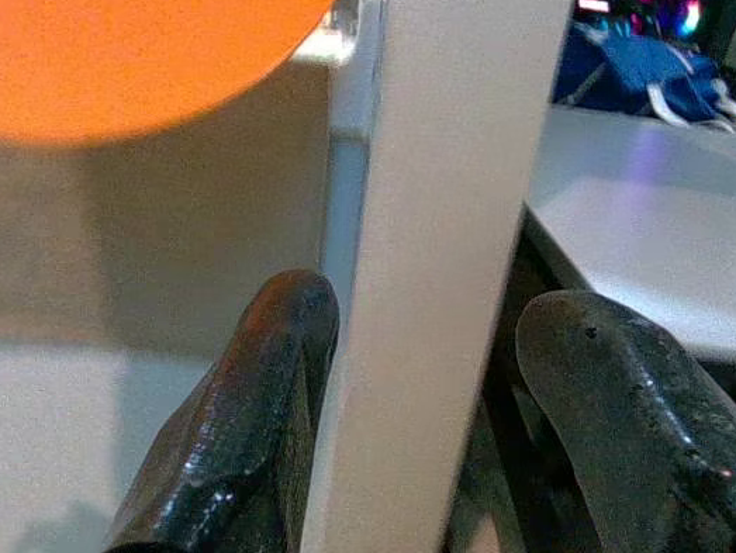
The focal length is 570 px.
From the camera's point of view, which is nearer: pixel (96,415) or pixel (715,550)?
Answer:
pixel (715,550)
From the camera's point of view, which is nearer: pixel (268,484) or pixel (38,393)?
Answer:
pixel (268,484)
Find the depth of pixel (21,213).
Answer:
37.4 centimetres
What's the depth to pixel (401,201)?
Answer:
35.4 centimetres
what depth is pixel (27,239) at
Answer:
38.4 centimetres
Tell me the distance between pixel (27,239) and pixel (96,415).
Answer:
15.6 centimetres
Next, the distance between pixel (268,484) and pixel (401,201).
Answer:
30.2 centimetres
